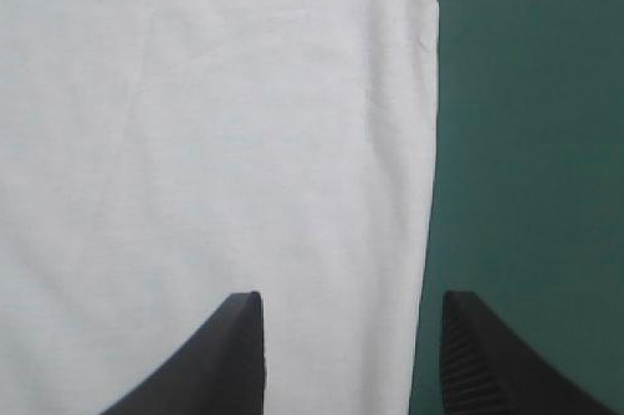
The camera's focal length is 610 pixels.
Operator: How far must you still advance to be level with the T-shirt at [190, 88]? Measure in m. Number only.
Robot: 0.204
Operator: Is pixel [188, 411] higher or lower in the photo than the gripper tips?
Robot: lower
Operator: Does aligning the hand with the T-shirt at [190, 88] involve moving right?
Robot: nope
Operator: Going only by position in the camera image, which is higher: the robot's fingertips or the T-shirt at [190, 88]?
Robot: the T-shirt at [190, 88]
